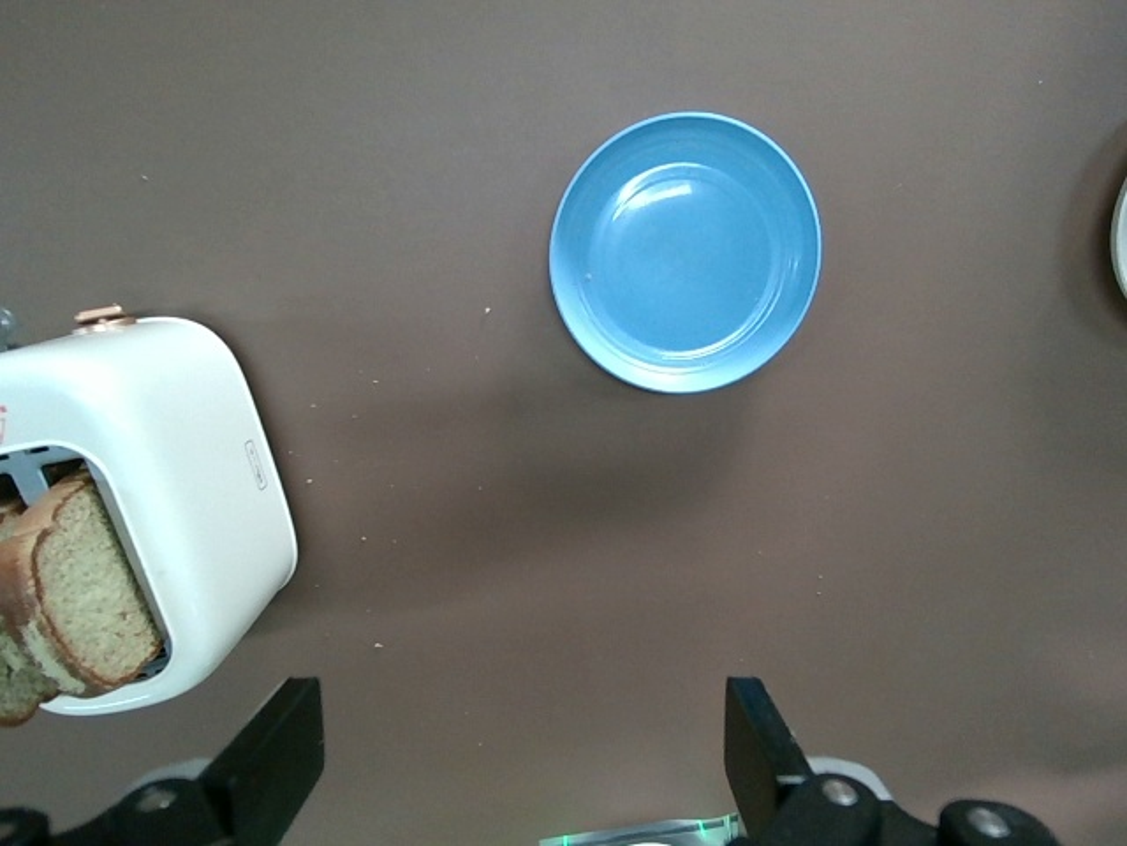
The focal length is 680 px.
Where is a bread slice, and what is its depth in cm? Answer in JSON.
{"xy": [73, 603], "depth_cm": 34.5}
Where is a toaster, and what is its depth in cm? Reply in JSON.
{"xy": [143, 400], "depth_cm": 38.9}
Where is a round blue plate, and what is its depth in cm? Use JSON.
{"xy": [687, 233], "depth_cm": 50.6}
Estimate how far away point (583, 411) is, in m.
0.545
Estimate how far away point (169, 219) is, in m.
0.490
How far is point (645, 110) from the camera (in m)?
0.487
